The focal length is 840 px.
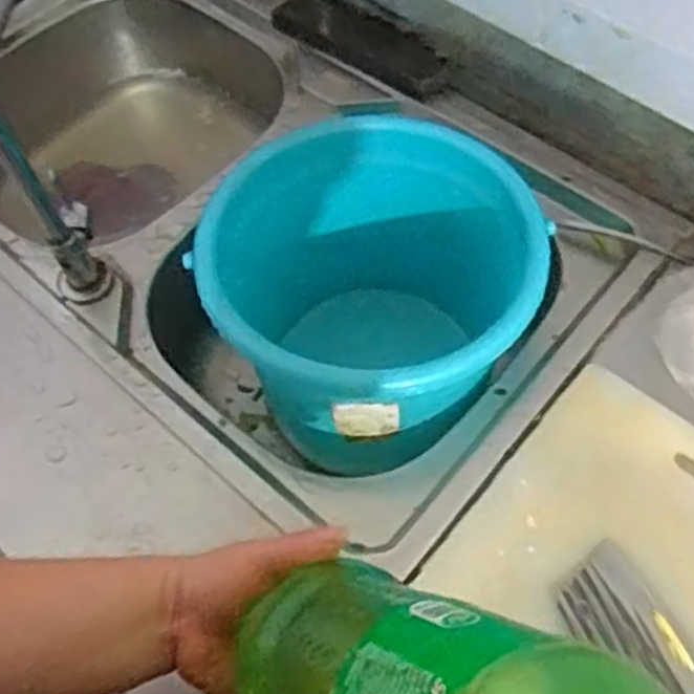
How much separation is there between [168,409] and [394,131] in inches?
12.60

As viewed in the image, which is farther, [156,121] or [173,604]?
[156,121]

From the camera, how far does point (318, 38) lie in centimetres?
93.6

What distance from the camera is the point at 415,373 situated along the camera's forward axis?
2.055 feet

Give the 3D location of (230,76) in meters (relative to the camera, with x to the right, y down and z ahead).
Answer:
(-0.164, -0.382, 1.145)

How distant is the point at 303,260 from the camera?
0.872 m

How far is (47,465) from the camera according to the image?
686mm

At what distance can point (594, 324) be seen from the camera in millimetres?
722

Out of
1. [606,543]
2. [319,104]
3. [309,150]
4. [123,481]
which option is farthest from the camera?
[319,104]

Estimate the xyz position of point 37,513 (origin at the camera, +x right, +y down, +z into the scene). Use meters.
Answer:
(-0.244, 0.129, 0.677)

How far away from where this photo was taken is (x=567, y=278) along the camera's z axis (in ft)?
2.501

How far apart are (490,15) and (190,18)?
0.455 meters

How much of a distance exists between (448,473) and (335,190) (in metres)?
0.299

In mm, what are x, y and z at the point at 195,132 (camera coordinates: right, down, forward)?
(-202, -286, 1092)

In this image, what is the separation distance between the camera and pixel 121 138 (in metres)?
1.092

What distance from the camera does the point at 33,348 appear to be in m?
0.738

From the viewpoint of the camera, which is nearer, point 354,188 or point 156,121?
point 354,188

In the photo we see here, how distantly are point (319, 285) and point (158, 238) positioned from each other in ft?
0.604

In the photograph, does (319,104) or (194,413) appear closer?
(194,413)

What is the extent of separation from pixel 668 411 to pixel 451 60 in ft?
1.387

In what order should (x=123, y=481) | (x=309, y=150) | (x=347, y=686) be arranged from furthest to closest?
(x=309, y=150) > (x=123, y=481) > (x=347, y=686)

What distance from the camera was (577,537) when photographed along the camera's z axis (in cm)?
62.9

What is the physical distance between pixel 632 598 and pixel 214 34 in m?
0.851
